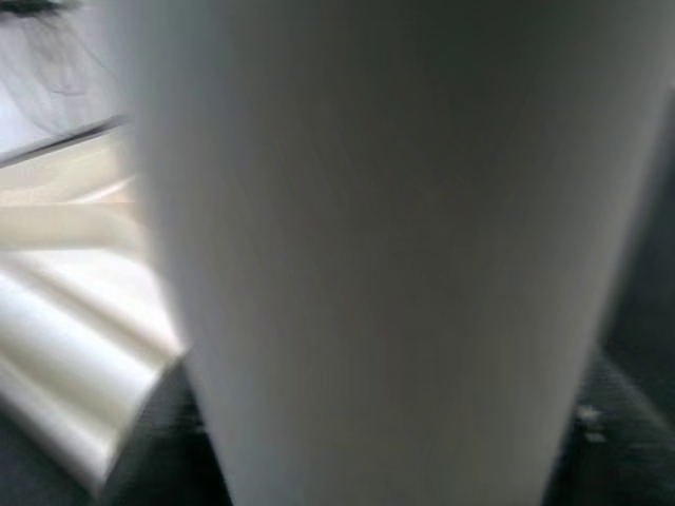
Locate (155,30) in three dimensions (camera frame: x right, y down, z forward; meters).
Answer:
(-0.024, -0.029, 0.058)

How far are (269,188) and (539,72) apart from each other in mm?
33

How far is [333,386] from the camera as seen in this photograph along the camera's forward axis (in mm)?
61

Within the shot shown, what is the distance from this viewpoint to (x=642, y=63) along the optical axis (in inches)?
1.97

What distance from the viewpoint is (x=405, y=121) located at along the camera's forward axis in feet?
0.155

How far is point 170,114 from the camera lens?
62 millimetres

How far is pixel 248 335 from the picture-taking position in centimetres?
6.3

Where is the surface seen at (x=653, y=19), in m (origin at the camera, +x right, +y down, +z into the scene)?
(0.037, -0.027, 0.051)

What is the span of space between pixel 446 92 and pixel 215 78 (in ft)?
0.095

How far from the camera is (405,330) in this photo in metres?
0.057

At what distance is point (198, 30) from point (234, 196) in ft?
0.073

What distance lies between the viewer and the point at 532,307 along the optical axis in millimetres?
57

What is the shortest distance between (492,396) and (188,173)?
5.3 centimetres

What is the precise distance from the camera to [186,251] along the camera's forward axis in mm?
62

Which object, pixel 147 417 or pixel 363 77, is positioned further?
pixel 147 417

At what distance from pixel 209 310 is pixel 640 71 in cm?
6.4

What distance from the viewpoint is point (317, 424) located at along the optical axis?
2.54 inches

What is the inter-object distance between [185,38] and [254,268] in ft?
0.105

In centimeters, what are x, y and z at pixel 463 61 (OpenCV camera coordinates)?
(1.3, -1.9, 4.5)
